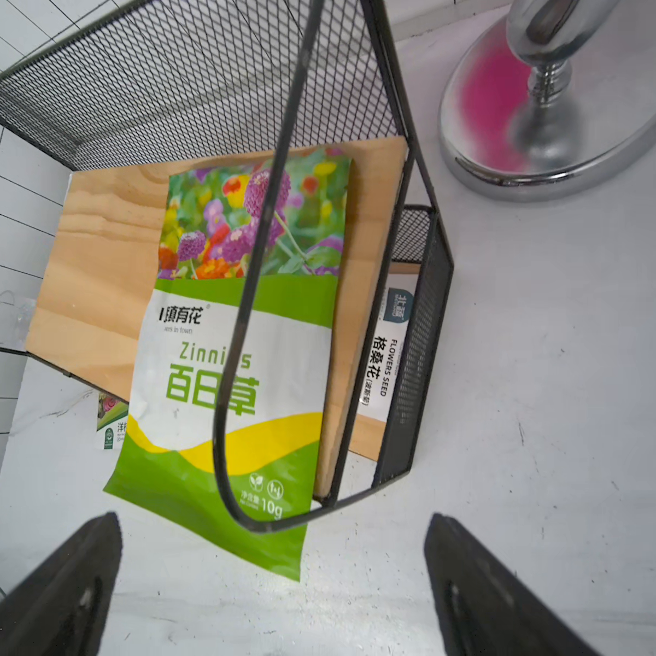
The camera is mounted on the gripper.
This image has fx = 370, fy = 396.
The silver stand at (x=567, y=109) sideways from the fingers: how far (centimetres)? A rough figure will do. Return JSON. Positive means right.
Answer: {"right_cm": 20}
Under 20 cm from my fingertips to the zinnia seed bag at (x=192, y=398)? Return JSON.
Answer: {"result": true}
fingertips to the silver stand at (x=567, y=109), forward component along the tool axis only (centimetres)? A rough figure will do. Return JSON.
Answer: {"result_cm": 23}
